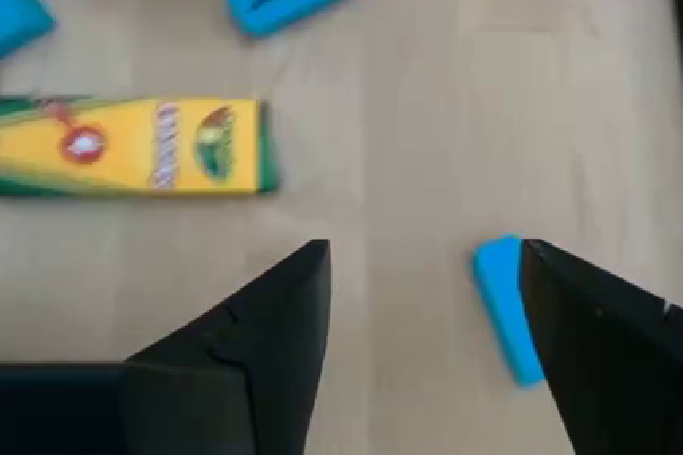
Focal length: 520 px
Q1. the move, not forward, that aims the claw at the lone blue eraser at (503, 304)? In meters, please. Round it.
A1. Slide 0.04 meters right and 0.07 meters down.

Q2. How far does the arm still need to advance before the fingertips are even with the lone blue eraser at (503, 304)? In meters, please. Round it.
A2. Something like 0.08 meters.

